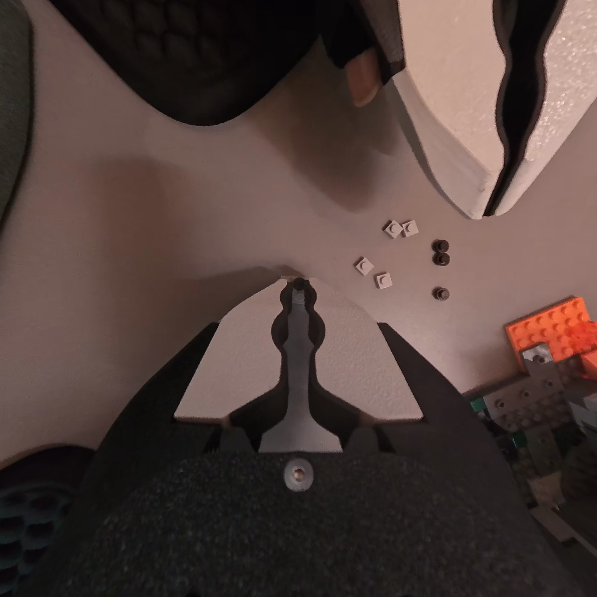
So how far away from us is pixel (291, 249) in this picture? (in mm) Answer in a sentence.
I'd estimate 153mm.
depth from camera for pixel (123, 18)
(in mm) Answer in a sentence.
The depth is 125mm.
If you measured from the camera, would pixel (47, 162) or pixel (581, 46) be closer? Answer in a sentence.
It's pixel (581, 46).
How far back from the lens is pixel (550, 237)? (in mm) Tell me briefly.
155mm.
Camera-to-pixel (63, 371) range? (in mm) Tell me briefly.
Roughly 154mm.
Give the depth of pixel (387, 287) relative to the camera. (in mm) Tell me briefly.
155mm.
